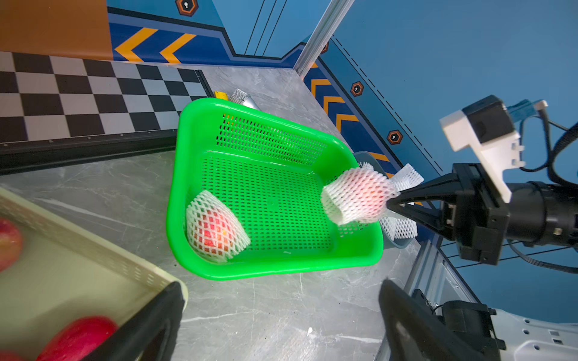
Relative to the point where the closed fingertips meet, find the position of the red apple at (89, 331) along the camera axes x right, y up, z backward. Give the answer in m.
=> (-0.176, -0.081, -0.088)
